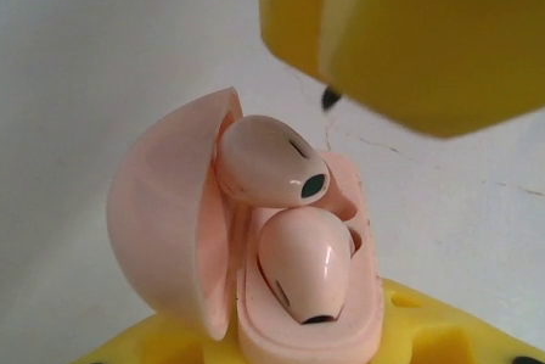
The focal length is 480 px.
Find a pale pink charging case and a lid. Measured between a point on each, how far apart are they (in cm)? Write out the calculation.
Pale pink charging case: at (184, 241), depth ≈ 5.7 cm
Lid: at (168, 205), depth ≈ 6.0 cm
Difference in the image plane ≈ 0.5 cm
Depth difference = 6.0 − 5.7 = 0.3 cm
Straight-line distance = √(difference in the image plane² + depth difference²) = √(0.5² + 0.3²) = 0.6 cm
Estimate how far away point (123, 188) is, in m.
0.064
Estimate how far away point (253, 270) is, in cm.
6.6
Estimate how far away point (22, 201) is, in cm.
18.0
